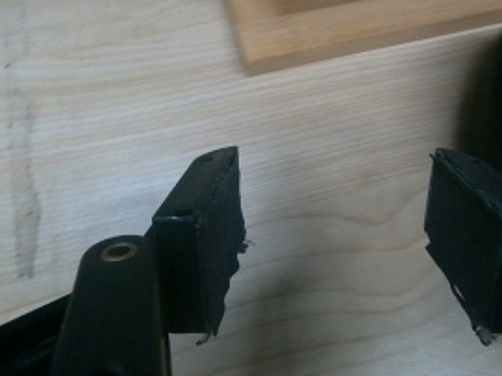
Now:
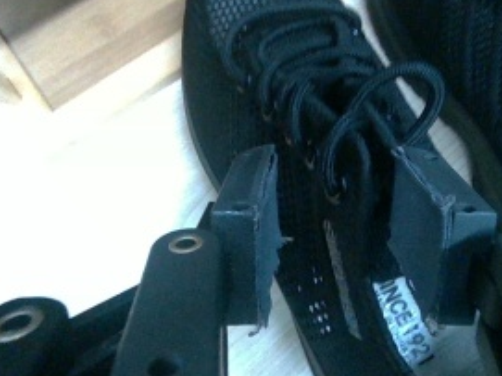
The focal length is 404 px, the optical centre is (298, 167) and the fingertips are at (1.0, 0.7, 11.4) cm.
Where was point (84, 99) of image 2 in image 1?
[319, 15]
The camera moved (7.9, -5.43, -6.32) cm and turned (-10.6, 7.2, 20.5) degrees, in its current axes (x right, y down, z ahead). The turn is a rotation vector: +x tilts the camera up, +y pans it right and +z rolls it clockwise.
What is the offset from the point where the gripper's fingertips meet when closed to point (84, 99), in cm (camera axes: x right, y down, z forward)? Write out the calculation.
Match in image 1: (319, 15)
Lens distortion: small
Without the rotation = (319, 15) rotated by (10.6, -7.2, -20.5) degrees = (194, -66)
Shift in y = -66 - 99 = -165 px
Pixels from centre = -66 - 167 = -233 px
Depth = (focal length × move down - pixels from centre × move ahead) / shift = (404 × (-5.43) - (-233) × (-6.32)) / (-165) = (-2193.72 - 1472.56) / (-165) = -3666.28 / (-165) = 22.2 cm
Right of the camera ≈ -11.9 cm
Down from the camera ≈ -3.8 cm
Offset = (right, down, depth) - fingertips = (-11.9, -3.8, 22.2) - (1.0, 0.7, 11.4) = (-12.9, -4.5, 10.8) cm
Is that point where the fingertips would close? no
